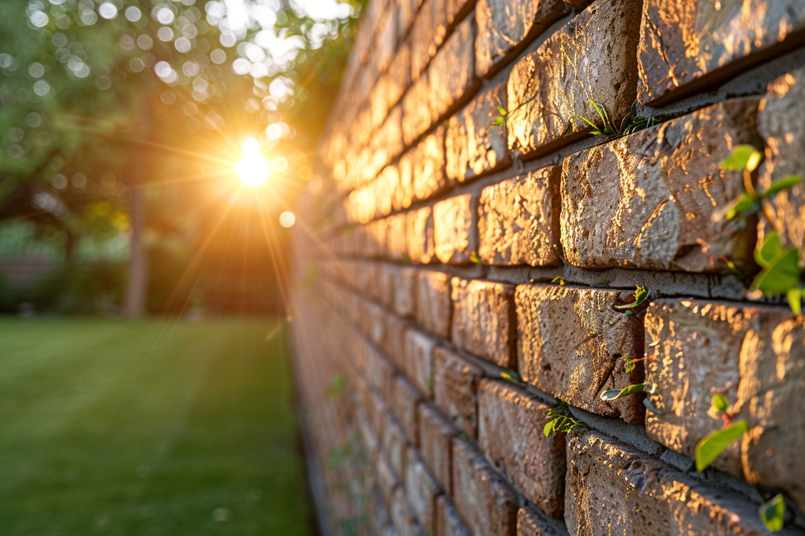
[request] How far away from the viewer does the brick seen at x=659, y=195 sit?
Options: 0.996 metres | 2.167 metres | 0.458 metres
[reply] 0.458 metres
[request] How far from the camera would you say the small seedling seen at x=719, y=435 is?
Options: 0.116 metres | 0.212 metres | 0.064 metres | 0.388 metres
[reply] 0.388 metres
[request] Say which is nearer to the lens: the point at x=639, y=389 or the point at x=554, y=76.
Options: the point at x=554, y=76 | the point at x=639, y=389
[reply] the point at x=639, y=389
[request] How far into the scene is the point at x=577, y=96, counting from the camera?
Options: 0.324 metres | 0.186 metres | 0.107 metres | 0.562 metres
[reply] 0.562 metres
